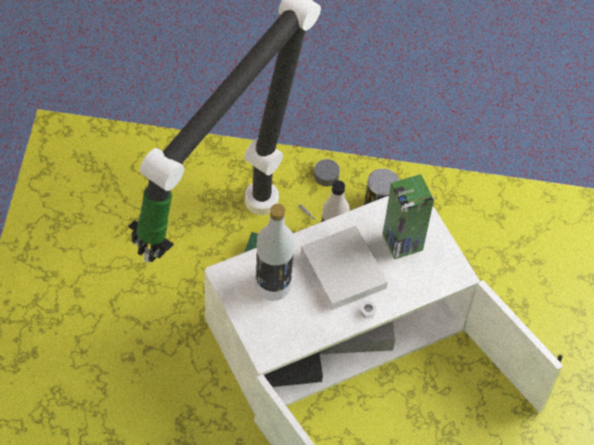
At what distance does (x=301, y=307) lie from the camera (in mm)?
3311

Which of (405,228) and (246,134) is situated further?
(246,134)

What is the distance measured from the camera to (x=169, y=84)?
4.91m

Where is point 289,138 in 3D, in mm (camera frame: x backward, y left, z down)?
(-4819, 24, -257)

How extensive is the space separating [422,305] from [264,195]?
20.49 inches

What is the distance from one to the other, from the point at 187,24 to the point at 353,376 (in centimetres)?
190.5

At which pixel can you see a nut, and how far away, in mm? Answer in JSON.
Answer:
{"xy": [365, 312], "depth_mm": 3291}

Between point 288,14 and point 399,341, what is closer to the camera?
point 288,14

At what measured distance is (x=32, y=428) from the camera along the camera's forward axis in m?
3.38

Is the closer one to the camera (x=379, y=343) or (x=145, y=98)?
(x=379, y=343)

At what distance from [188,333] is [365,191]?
1.838ft

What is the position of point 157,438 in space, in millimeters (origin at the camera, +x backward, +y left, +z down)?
(-3377, 300, 465)

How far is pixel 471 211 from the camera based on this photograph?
146.27 inches

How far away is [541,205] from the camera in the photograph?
373.3cm

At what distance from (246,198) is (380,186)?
1.035 ft

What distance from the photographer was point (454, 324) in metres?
3.54

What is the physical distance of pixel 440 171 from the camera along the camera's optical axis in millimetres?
3773

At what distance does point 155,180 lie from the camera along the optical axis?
309.2 centimetres
